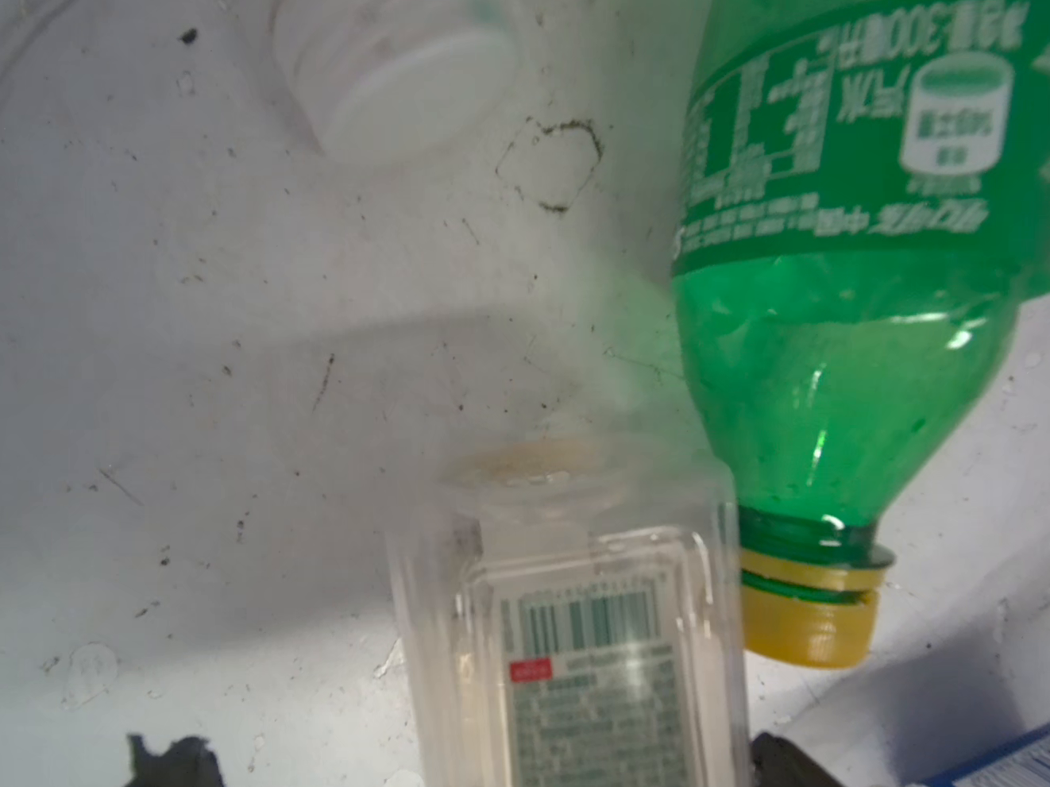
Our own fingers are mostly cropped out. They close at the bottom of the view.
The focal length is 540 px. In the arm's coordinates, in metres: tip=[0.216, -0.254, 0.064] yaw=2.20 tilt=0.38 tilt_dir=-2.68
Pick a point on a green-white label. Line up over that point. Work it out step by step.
Green-white label: pixel (894, 128)
Going straight down, the gripper lands at: (489, 768)
Offset right in the image ~ 0.054 m
Offset up in the image ~ 0.094 m
Image right, in the arm's axes = (cos(yaw), sin(yaw)) = (cos(2.20), sin(2.20)) = (-0.589, 0.808)
Image up, in the arm's axes = (-sin(yaw), cos(yaw)) = (-0.808, -0.589)
Move = offset right * image right + offset up * image up = 0.054 * (-0.589, 0.808) + 0.094 * (-0.808, -0.589) = (-0.108, -0.012) m
Target = tip + move = (0.216, -0.254) + (-0.108, -0.012) = (0.108, -0.266) m
Distance to move = sqrt((-0.108)**2 + (-0.012)**2) = 0.109 m
Lined up before moving (within 0.02 m)? 0.109 >= 0.02, so no
